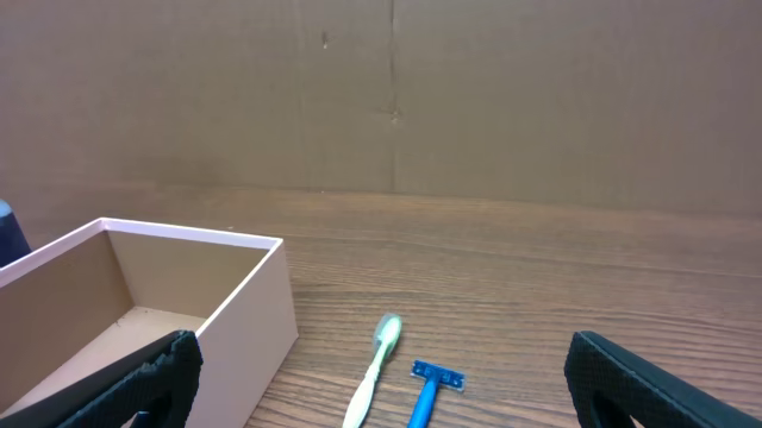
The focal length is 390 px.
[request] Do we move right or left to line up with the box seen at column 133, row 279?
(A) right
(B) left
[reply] B
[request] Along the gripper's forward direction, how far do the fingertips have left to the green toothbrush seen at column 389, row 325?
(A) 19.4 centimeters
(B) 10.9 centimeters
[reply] A
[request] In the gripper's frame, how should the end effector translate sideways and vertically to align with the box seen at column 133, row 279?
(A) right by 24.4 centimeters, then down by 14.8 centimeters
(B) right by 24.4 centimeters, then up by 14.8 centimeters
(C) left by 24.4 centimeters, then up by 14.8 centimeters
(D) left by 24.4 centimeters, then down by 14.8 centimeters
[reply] D
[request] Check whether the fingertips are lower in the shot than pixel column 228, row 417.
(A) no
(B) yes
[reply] A
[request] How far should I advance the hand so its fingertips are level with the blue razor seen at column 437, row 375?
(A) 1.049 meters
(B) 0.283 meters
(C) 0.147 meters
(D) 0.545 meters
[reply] C
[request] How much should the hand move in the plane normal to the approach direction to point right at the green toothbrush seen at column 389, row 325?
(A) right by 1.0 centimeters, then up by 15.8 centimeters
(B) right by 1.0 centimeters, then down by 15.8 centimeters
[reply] B
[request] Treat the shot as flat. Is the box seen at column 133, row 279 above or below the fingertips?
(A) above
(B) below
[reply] A
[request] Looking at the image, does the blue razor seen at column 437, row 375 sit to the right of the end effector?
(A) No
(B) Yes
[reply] B
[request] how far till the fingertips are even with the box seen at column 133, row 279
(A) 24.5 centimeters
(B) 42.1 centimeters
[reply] A
